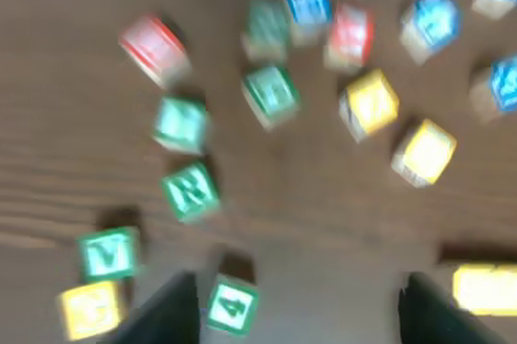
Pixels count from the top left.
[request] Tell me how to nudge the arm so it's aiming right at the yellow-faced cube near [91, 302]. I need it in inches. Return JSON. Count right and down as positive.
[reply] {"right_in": -5.1, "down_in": 5.7}
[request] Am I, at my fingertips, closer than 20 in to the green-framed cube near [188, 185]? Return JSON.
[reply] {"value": true}
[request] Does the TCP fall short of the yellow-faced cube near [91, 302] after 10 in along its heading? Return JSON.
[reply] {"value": false}
